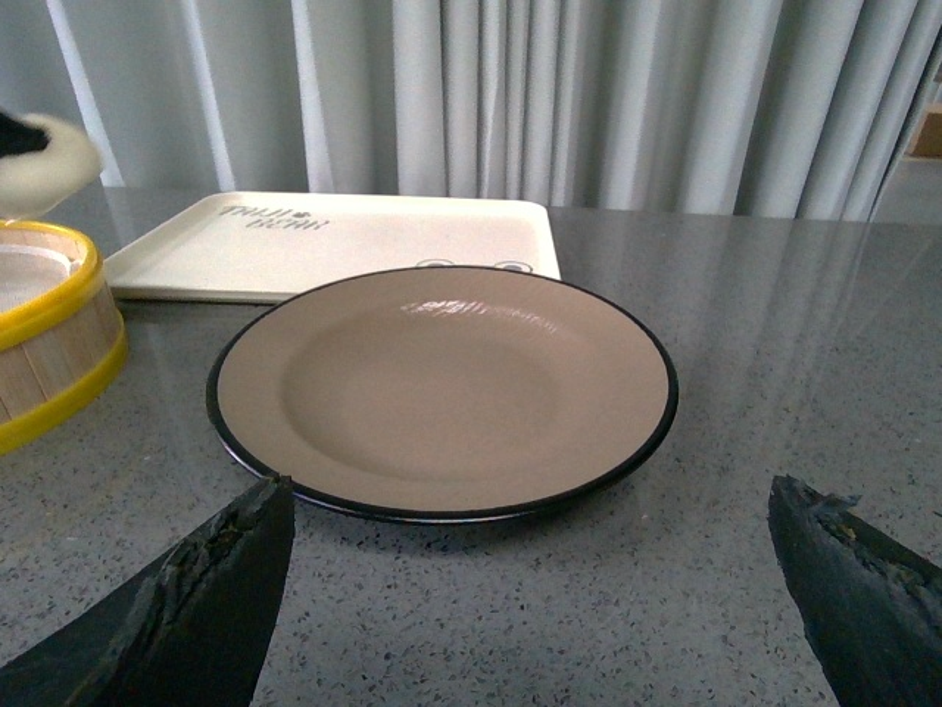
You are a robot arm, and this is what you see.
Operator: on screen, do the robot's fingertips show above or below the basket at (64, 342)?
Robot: In the image, the robot's fingertips are below the basket at (64, 342).
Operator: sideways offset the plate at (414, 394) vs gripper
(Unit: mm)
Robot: Looks like 40 mm to the left.
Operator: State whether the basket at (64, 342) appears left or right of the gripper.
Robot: Left for the basket at (64, 342).
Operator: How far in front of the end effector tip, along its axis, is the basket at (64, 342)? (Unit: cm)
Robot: About 20.1 cm.
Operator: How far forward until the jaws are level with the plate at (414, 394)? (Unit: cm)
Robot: Still 19.6 cm.
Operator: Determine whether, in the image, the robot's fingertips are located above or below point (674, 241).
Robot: In the image, the robot's fingertips are below point (674, 241).
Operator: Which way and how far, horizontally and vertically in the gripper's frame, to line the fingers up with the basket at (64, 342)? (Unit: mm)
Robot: It's 230 mm to the left and 79 mm down in the gripper's frame.
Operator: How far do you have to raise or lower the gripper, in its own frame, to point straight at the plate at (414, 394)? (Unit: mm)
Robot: The TCP, moving up or down in the gripper frame to center on the plate at (414, 394), needs to go 109 mm down.
